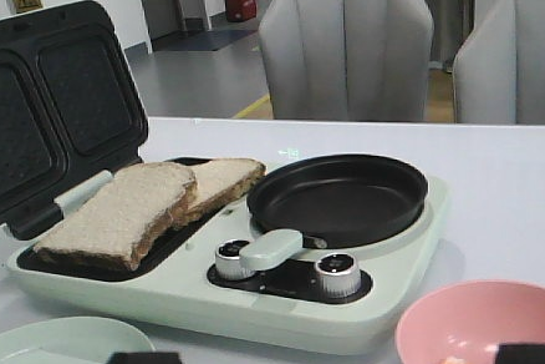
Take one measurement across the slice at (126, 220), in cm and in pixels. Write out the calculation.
Physical span ≈ 13.4 cm
Edges: (77, 263), (188, 167)
Span in pixels = √((188 − 77)² + (263 − 167)²) = 147 px
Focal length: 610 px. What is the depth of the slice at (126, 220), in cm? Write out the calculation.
Depth = focal length × physical span ÷ span in pixels = 610 × 13.4 ÷ 147 = 55.6 cm
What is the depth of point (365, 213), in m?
0.55
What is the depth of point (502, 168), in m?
0.76
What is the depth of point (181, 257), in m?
0.51
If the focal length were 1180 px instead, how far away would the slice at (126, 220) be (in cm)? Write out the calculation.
Depth = focal length × physical span ÷ span in pixels = 1180 × 13.4 ÷ 147 = 107.6 cm
